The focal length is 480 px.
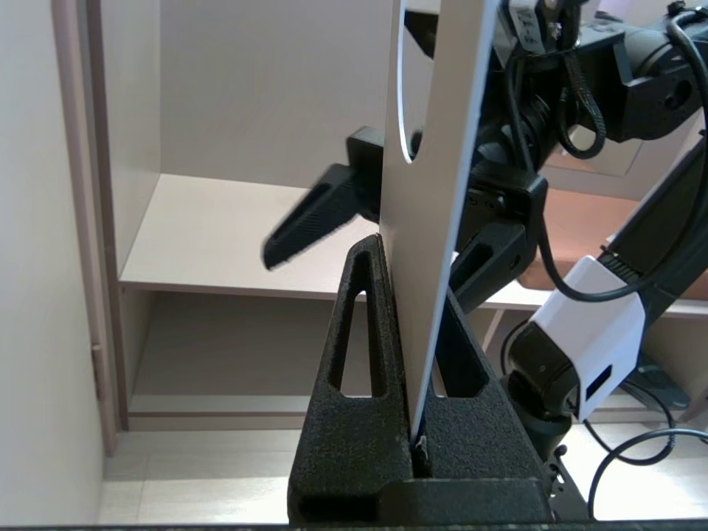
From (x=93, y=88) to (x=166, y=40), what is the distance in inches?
19.14

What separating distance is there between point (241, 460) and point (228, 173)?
27.15 inches

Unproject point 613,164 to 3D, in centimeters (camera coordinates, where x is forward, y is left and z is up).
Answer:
(140.1, -75.3, 29.2)

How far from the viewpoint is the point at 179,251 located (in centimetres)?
93.5

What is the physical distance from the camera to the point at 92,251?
687 millimetres

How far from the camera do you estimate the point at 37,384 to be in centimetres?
49.8

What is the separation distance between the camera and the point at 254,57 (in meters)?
1.07

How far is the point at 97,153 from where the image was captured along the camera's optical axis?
2.133 ft

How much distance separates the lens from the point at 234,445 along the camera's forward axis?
3.426ft

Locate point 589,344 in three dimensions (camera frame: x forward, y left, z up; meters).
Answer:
(0.430, -0.210, -0.071)

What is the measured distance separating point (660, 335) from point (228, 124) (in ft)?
4.48

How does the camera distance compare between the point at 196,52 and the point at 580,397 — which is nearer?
the point at 580,397

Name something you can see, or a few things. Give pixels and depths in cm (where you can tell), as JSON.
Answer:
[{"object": "shelf niche", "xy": [224, 229], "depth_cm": 103.8}, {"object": "sign", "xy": [439, 147]}]

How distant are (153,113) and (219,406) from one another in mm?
666

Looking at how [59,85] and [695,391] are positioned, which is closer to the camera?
[59,85]

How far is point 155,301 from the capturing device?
128.9 centimetres

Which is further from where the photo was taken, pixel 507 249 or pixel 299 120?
pixel 299 120

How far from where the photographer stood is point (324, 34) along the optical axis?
3.517 feet
